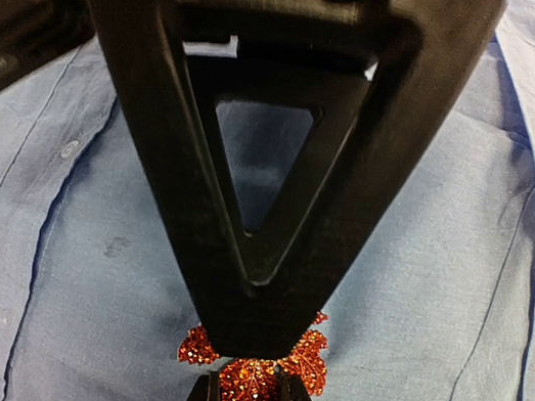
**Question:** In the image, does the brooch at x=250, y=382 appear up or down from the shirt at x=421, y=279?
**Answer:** Down

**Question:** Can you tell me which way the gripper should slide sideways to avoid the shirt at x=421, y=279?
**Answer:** Left

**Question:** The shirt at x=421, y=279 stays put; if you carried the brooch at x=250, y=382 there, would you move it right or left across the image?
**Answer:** Right

